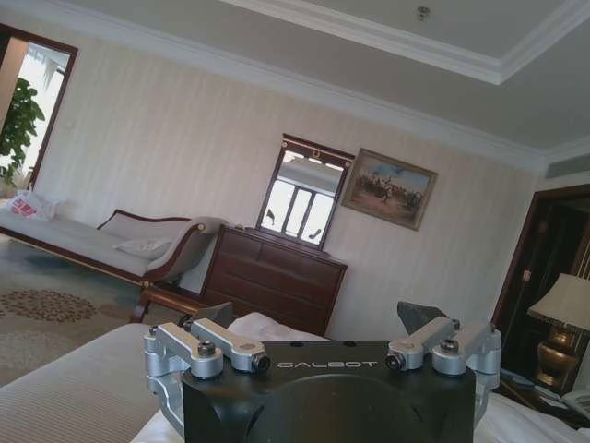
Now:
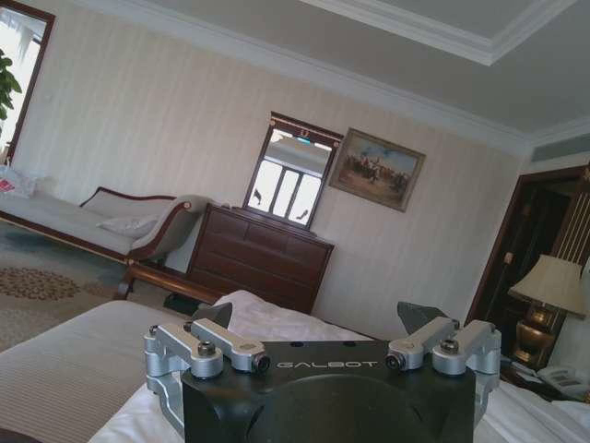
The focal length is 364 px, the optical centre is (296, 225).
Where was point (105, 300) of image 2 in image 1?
[121, 323]
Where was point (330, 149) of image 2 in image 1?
[342, 169]
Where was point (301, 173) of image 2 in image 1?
[314, 192]
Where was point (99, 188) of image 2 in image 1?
[116, 211]
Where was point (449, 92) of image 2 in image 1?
[459, 111]
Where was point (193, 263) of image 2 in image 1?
[207, 284]
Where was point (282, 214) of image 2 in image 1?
[295, 234]
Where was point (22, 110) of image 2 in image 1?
[45, 137]
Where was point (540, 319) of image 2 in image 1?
[563, 341]
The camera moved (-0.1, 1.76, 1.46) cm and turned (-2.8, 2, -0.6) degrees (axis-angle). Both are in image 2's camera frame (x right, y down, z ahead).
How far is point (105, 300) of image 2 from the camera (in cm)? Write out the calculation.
In image 1: (121, 323)
Lens distortion: small
Without the rotation = (121, 323) rotated by (2.8, -2, 0.6) degrees = (106, 304)
Parallax in y = 304 - 300 = 4 px, too small to triangulate
Depth ≈ 258.1 cm
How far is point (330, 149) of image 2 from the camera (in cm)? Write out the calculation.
In image 1: (342, 169)
Lens distortion: small
Without the rotation = (342, 169) rotated by (2.8, -2, 0.6) degrees = (330, 151)
Parallax in y = 151 - 149 = 2 px, too small to triangulate
Depth ≈ 353.9 cm
